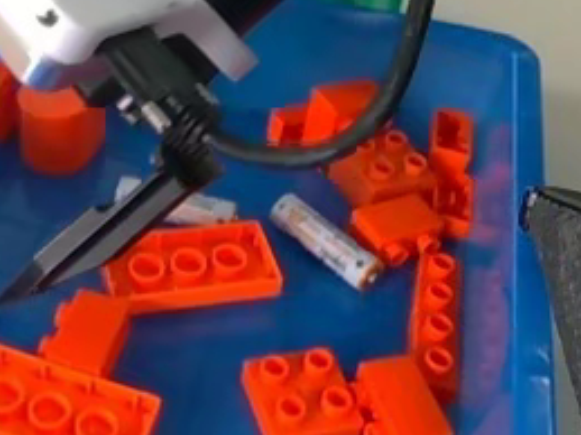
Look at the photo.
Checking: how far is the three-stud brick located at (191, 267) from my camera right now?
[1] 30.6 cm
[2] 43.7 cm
1
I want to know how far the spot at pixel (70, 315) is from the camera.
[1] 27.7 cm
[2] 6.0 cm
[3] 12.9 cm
1
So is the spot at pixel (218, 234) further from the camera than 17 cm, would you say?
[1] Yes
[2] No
1
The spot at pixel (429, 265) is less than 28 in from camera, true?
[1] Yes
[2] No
1
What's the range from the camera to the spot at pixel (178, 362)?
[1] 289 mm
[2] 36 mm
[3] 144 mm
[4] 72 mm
1
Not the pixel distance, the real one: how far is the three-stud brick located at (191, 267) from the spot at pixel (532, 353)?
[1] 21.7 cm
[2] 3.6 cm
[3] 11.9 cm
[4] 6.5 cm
3
